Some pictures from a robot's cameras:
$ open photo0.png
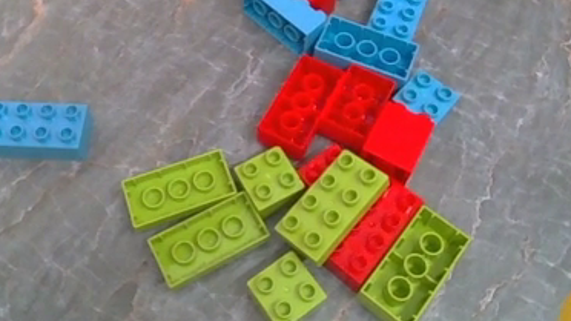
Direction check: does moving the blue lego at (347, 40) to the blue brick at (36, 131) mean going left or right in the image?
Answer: Left
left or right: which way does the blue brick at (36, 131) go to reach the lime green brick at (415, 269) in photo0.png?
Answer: Right
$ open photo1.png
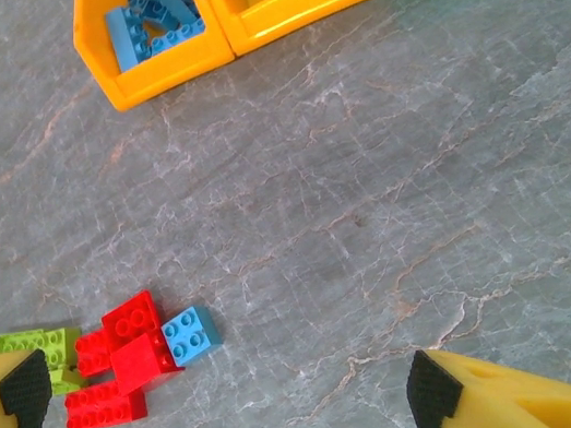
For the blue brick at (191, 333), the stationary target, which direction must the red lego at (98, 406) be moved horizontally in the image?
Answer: Right
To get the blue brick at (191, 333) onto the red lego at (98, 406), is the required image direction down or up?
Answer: Down
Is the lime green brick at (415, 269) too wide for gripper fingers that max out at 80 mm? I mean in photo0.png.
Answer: No
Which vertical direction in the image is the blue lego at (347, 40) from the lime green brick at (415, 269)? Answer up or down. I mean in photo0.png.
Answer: Up
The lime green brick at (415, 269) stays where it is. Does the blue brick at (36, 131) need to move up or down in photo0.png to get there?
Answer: Down
